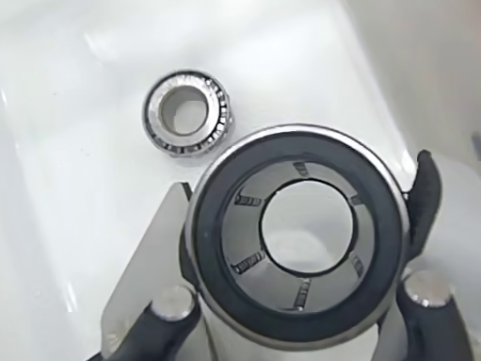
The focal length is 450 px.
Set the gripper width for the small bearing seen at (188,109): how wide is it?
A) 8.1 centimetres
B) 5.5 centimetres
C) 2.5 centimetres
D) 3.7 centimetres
D
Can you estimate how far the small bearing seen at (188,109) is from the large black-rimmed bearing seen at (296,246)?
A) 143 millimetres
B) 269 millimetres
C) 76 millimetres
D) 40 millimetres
C
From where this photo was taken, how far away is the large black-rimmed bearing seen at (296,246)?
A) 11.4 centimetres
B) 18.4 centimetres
B
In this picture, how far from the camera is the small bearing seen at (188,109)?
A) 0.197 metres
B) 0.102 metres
A
